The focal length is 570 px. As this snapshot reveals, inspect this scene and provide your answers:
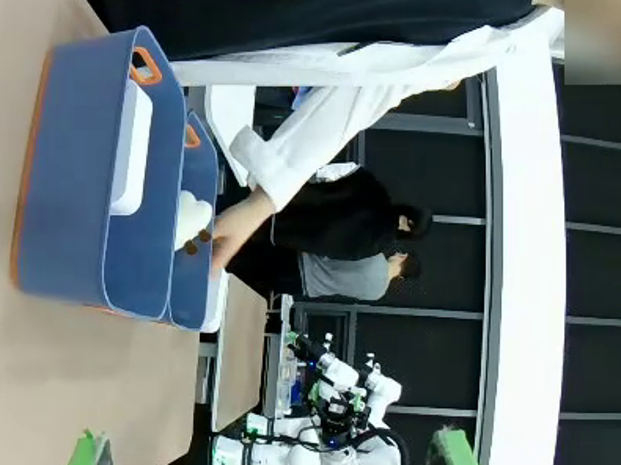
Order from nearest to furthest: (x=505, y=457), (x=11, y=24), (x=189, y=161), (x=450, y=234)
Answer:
(x=11, y=24) < (x=189, y=161) < (x=505, y=457) < (x=450, y=234)

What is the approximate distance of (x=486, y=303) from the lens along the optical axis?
4.296 metres

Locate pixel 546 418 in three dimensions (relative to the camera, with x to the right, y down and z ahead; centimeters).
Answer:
(185.2, 138.3, 399.1)

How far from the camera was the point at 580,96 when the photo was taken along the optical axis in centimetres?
448.9

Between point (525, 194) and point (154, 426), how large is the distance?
157.42 inches

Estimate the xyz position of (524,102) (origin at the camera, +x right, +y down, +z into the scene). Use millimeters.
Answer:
(1782, -1094, 4454)

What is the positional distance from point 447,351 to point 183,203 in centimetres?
381.9

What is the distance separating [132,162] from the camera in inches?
21.19

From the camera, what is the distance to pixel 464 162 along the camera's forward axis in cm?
454.4

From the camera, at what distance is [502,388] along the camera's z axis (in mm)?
4041

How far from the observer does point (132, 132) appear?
536mm

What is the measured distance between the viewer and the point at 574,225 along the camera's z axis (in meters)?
4.291

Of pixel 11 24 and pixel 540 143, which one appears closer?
pixel 11 24

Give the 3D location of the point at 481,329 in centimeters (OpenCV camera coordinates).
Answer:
(134.8, 72.8, 427.9)

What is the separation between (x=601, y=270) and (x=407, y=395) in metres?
1.870

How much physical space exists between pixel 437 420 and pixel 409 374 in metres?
0.426

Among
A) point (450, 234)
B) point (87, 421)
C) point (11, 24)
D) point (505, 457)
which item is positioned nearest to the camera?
point (11, 24)

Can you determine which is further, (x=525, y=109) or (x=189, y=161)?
(x=525, y=109)

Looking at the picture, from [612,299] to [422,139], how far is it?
203.3 centimetres

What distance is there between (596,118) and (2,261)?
4.958m

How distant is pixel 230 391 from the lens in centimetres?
216.9

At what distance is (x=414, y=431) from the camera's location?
417.8cm

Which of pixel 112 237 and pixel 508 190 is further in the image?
pixel 508 190
